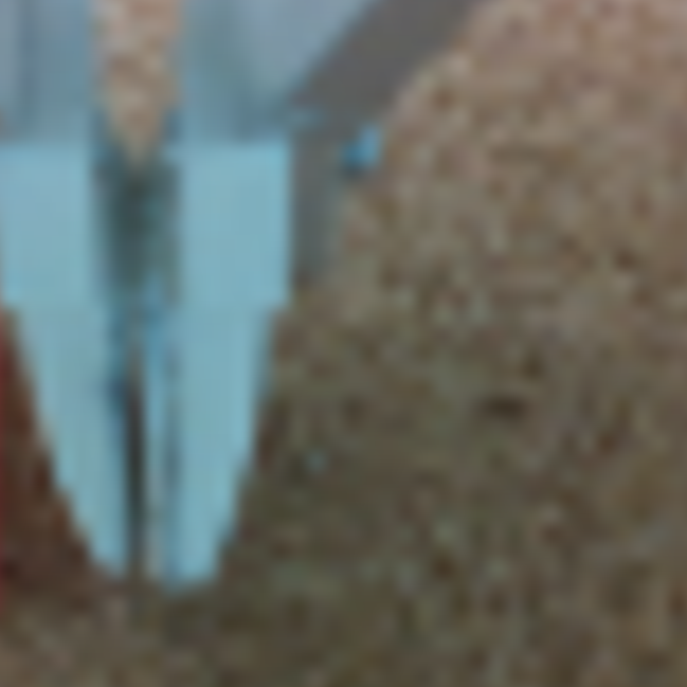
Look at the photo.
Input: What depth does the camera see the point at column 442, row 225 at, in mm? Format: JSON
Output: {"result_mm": 211}
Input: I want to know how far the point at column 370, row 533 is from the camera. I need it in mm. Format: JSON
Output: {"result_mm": 193}
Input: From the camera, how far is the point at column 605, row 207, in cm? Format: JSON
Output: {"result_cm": 21.2}
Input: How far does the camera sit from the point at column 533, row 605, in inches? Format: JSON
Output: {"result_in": 7.4}
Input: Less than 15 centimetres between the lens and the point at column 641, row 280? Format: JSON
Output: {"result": false}
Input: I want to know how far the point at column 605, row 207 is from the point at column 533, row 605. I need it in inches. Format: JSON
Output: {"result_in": 1.9}
